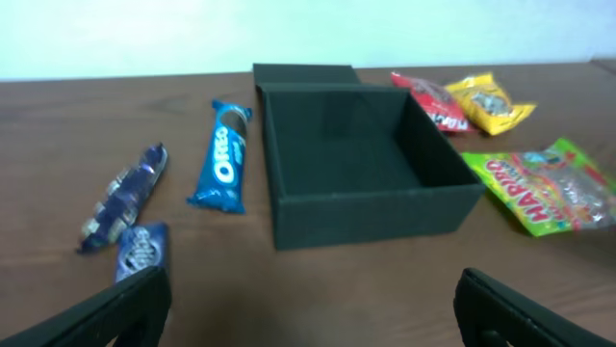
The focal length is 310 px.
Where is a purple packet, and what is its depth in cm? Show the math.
Location: (129, 188)
Edges: (107, 189), (139, 210)
Size in pixels = √((139 - 107)² + (210 - 189)²) = 38 px
Physical size ≈ 3.9 cm
Distance = focal length · physical size / size in pixels = 310 · 3.9 / 38 = 31.8 cm
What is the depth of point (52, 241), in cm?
29.3
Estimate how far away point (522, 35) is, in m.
0.754
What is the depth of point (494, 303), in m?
0.075
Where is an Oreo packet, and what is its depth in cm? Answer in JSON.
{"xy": [217, 194], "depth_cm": 31.4}
